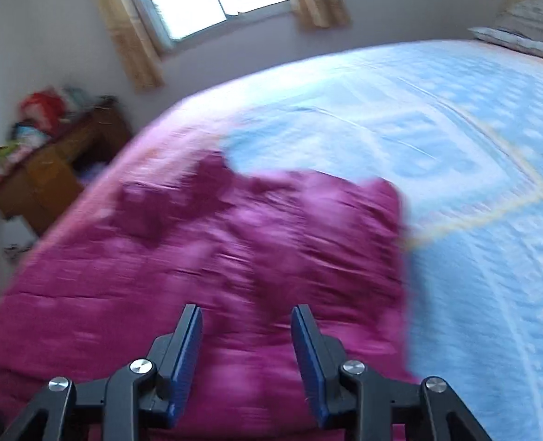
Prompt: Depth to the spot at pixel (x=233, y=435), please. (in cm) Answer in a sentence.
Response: The photo places the spot at pixel (x=233, y=435) at a depth of 11.0 cm.

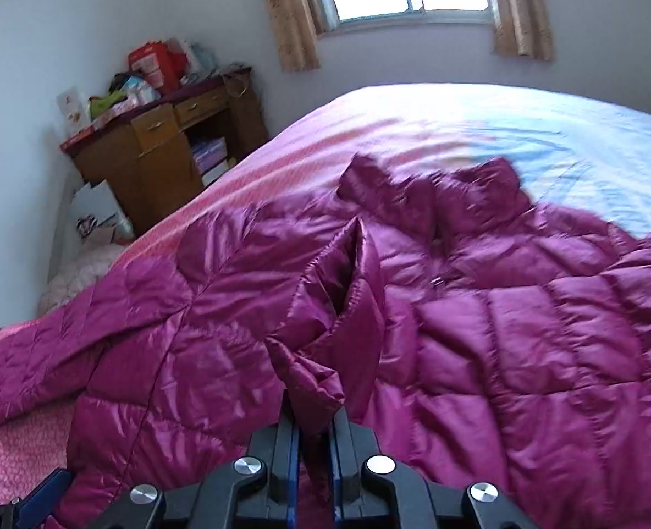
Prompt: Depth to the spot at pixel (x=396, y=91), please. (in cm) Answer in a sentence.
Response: The photo places the spot at pixel (x=396, y=91) at a depth of 95.2 cm.

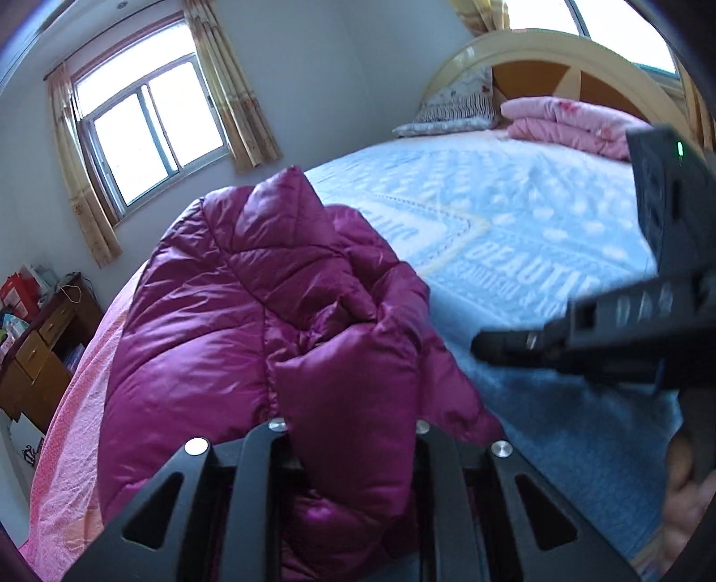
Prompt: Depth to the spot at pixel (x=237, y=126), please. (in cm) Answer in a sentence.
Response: The photo places the spot at pixel (x=237, y=126) at a depth of 146.9 cm.

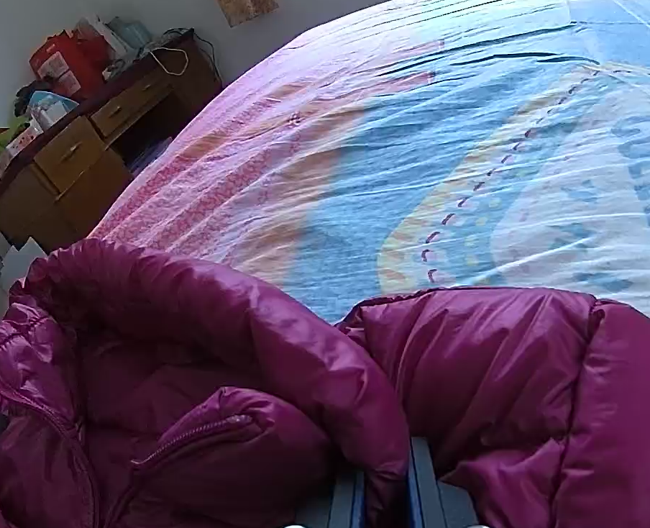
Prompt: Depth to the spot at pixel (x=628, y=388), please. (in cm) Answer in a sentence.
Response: The photo places the spot at pixel (x=628, y=388) at a depth of 7.6 cm.

